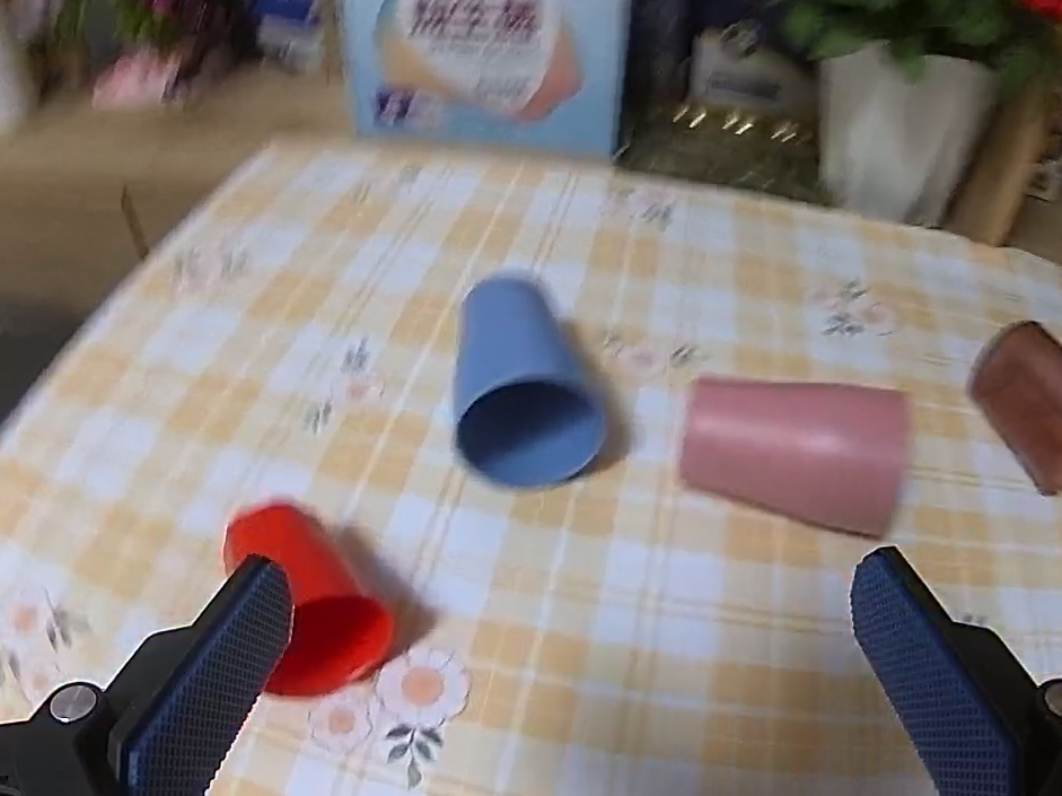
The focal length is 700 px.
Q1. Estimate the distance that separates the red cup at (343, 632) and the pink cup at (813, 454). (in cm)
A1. 21.9

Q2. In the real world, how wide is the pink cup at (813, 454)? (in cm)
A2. 6.3

